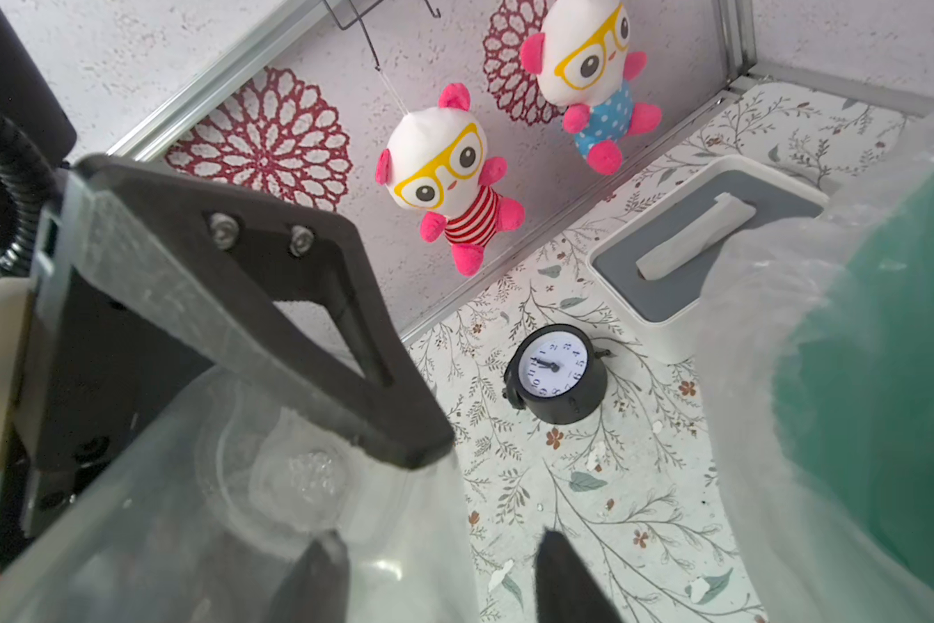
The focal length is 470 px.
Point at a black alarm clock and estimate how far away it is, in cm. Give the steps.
Position in the image: (555, 376)
Opposite edges: (516, 353), (603, 396)
Size in pixels = sqrt((603 - 516)**2 + (396 - 353)**2) = 97 px
Physical size ~ 9.3 cm
Distance = focal length * physical size / size in pixels = 470 * 9.3 / 97 = 45.1 cm
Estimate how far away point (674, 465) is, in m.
0.384
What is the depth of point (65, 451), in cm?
11.4
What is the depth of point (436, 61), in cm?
56.3
